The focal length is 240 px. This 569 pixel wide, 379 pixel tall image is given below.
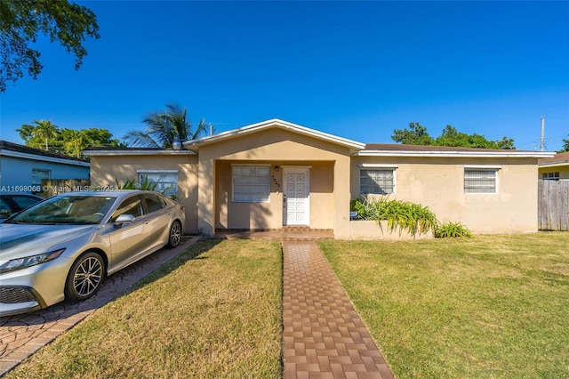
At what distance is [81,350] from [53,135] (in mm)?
33535

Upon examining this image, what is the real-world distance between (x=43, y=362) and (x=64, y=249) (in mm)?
1541

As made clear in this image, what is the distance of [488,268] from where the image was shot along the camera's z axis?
216 inches

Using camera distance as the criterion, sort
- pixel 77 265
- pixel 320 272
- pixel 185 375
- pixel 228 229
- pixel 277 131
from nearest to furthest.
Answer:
pixel 185 375 < pixel 77 265 < pixel 320 272 < pixel 277 131 < pixel 228 229

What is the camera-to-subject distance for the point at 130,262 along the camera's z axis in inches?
191

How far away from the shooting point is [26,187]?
10.6m

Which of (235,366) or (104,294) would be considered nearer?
(235,366)

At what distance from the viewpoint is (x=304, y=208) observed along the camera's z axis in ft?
31.8

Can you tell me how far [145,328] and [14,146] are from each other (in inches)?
523

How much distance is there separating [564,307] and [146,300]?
258 inches

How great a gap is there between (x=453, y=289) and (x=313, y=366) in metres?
3.29

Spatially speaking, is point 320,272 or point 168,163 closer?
point 320,272

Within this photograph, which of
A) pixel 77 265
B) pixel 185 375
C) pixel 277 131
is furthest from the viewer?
pixel 277 131

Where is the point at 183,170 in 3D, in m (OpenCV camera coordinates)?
(-3.75, -0.71, 8.97)

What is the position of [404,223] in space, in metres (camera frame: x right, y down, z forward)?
(4.05, 1.15, 8.11)

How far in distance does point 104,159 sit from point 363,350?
10203mm

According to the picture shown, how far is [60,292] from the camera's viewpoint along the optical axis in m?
3.44

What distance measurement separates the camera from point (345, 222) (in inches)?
317

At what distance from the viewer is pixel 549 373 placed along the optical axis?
7.93 ft

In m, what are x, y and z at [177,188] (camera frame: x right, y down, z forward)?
(-4.02, -0.05, 9.05)

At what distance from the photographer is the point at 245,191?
9.55 m

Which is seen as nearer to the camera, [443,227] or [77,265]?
[77,265]

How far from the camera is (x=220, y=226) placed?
9.44m
